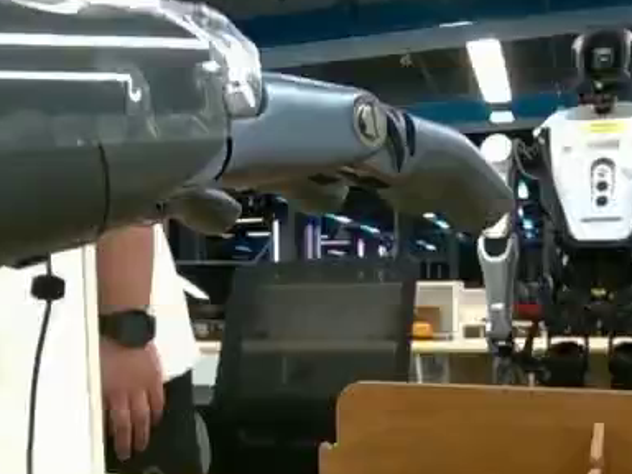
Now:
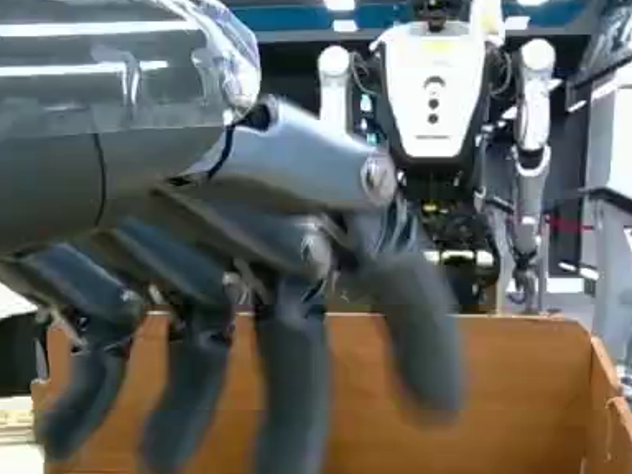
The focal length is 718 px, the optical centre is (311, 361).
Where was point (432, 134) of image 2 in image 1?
[600, 216]
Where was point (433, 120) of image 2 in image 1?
[602, 203]
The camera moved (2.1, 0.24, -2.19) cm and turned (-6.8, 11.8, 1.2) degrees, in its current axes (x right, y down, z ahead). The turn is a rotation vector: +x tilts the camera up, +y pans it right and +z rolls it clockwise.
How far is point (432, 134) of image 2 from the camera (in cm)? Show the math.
Match in image 1: (600, 216)
Lens distortion: small
With the camera's turn undone = (600, 216) rotated by (6.8, -11.8, -1.2) degrees = (441, 131)
Shift in x = 441 - 432 = 9 px, too small to triangulate
Depth by eye ≈ 173.6 cm
